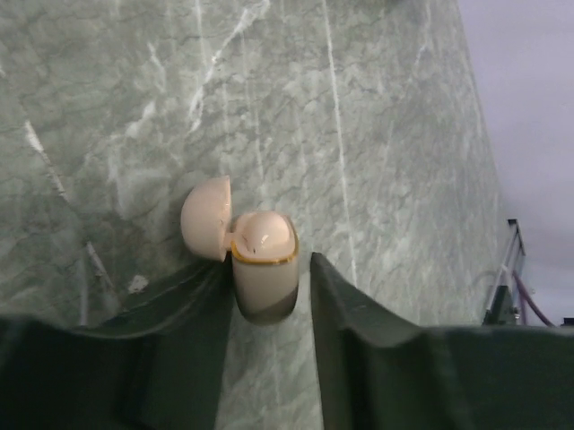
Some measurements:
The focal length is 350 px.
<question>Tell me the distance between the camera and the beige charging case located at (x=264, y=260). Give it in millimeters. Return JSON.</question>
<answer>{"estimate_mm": 119}</answer>
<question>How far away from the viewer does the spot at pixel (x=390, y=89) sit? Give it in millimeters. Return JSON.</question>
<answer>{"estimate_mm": 301}</answer>
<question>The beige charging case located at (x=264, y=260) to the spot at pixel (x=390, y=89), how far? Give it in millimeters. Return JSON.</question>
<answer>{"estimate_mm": 241}</answer>
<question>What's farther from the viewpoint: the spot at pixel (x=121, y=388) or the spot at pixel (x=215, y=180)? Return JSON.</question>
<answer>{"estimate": "spot at pixel (x=215, y=180)"}</answer>
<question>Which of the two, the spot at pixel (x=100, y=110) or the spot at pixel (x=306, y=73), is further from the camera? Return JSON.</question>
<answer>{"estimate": "spot at pixel (x=306, y=73)"}</answer>
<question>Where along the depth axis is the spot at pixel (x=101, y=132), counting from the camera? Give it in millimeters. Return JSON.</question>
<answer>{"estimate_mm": 120}</answer>
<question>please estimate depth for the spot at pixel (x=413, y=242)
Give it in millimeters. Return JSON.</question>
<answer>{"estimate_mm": 298}</answer>
